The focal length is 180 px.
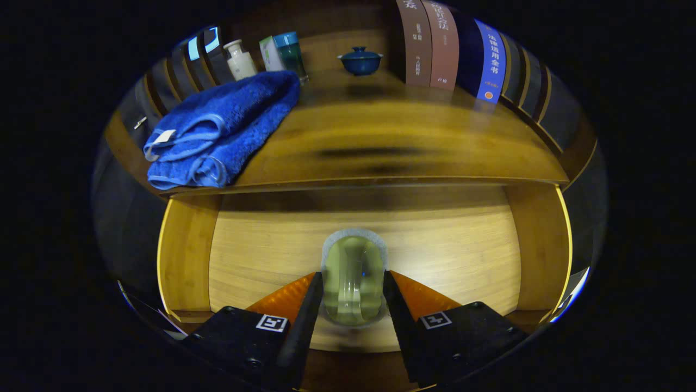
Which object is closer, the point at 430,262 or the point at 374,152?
the point at 374,152

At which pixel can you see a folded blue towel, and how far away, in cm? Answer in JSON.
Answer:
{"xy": [217, 130], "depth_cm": 9.5}

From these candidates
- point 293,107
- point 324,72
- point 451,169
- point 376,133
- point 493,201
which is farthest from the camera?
point 324,72

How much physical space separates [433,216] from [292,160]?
18.1cm

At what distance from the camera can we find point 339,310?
11.7 cm

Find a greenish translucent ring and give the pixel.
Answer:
(353, 271)

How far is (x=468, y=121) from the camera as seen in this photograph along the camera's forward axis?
13.3 centimetres

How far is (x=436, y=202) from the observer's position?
0.219 m

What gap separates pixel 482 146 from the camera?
114 millimetres

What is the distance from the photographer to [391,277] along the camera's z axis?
0.128 meters

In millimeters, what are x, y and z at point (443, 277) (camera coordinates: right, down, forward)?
(110, 103, 176)

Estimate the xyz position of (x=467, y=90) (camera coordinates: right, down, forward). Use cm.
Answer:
(18.3, -20.5, 17.6)

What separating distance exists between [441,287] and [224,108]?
11.63 inches

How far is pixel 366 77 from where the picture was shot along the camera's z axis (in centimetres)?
20.1

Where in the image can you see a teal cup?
(291,53)

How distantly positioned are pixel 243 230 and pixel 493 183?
0.307 metres

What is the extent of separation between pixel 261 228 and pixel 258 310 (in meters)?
0.177

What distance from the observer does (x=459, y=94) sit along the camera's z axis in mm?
167

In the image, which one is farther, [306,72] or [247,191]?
[306,72]

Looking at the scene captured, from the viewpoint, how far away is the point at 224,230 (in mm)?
233

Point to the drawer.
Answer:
(187,256)

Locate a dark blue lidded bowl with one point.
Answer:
(359, 60)

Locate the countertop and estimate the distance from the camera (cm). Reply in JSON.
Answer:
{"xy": [380, 136], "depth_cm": 12.8}
